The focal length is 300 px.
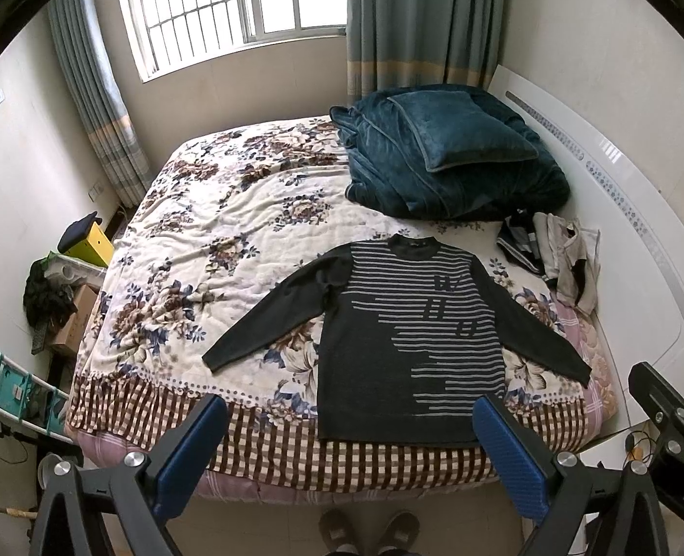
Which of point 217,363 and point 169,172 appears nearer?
point 217,363

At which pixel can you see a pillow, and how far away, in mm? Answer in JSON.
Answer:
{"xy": [448, 157], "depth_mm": 903}

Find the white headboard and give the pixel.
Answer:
[648, 250]

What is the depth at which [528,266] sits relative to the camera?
0.932 metres

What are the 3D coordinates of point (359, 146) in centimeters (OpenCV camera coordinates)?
(7.4, -59.4, 125.7)

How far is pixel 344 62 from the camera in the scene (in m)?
1.549

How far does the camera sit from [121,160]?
169.0 centimetres

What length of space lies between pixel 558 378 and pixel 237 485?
3.127ft

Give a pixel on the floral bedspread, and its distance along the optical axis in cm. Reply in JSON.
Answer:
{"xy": [210, 250], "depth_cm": 102.3}

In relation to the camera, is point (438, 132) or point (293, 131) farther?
point (293, 131)

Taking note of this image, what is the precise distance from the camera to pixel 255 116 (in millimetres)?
1810

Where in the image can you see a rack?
[10, 396]

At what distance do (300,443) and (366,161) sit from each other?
1.055m

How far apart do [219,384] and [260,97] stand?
181.2 centimetres

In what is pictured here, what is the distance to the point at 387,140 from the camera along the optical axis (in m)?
1.146

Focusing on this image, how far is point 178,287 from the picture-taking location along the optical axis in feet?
3.031

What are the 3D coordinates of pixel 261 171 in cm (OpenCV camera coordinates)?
(-37.3, -49.9, 130.1)

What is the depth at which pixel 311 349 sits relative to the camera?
2.579 feet

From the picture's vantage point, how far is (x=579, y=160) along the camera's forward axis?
879 mm

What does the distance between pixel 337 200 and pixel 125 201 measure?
2058 millimetres

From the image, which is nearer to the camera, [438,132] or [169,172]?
[438,132]
